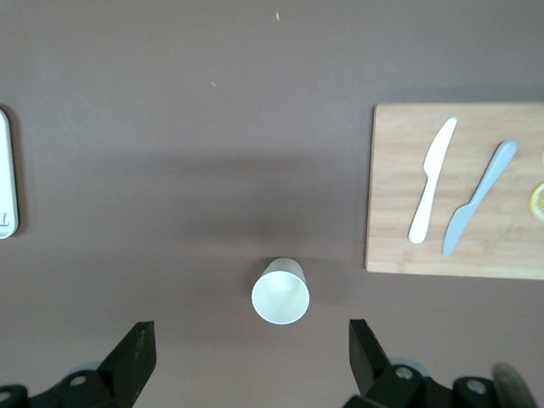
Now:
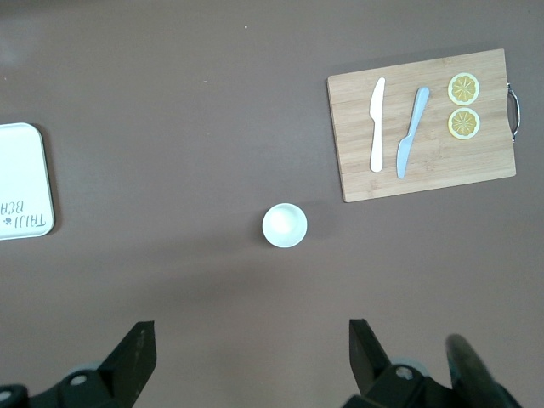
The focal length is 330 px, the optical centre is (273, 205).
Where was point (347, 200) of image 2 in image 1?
[369, 269]
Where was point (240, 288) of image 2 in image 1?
[221, 340]
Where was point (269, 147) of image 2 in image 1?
[282, 183]
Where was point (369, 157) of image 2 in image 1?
[409, 222]
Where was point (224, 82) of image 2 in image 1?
[238, 88]
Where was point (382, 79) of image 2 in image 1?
[452, 120]
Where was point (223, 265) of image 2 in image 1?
[205, 311]
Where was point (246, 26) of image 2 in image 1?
[277, 15]
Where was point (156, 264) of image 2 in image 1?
[128, 294]
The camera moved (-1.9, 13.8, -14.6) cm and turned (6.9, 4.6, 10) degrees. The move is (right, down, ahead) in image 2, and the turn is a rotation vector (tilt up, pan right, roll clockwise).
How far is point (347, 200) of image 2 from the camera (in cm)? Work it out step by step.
Same point in image 1: (369, 269)
Lens distortion: small
With the camera's turn undone = (369, 269) rotated by (-6.9, -4.6, -10) degrees = (356, 294)
Shift in y = 294 − 200 = 94 px
Pixels from centre = 294 − 205 = 89 px
Depth = (focal length × move down − pixels from centre × move ahead) / shift = (330 × 13.8 − 89 × (-14.6)) / 94 = (4554 − (-1299.4)) / 94 = 5853.4 / 94 = 62.3 cm
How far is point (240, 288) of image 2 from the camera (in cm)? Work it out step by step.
Same point in image 1: (221, 340)
Lens distortion: small
With the camera's turn undone = (221, 340) rotated by (-6.9, -4.6, -10) degrees = (219, 401)
Shift in y = 401 − 288 = 113 px
Pixels from centre = 401 − 205 = 196 px
Depth = (focal length × move down − pixels from centre × move ahead) / shift = (330 × 13.8 − 196 × (-14.6)) / 113 = (4554 − (-2861.6)) / 113 = 7415.6 / 113 = 65.6 cm
